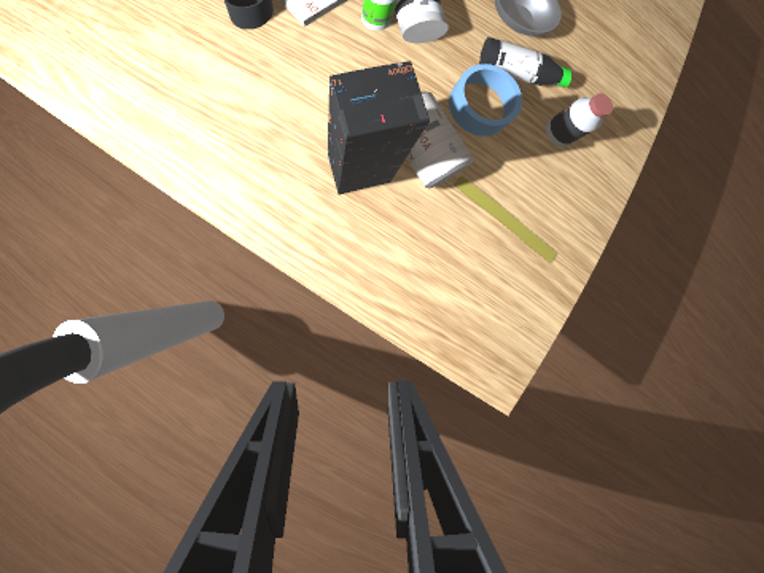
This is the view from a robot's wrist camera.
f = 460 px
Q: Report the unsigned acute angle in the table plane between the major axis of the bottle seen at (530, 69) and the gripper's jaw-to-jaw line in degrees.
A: 10 degrees.
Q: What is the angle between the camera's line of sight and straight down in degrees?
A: 7 degrees.
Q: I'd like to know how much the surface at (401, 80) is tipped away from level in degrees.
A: 0 degrees.
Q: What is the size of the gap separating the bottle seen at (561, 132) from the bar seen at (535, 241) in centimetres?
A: 13.8 cm.
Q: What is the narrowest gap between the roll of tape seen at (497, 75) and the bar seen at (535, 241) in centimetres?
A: 6.6 cm.
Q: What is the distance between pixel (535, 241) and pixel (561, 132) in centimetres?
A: 16.2 cm.
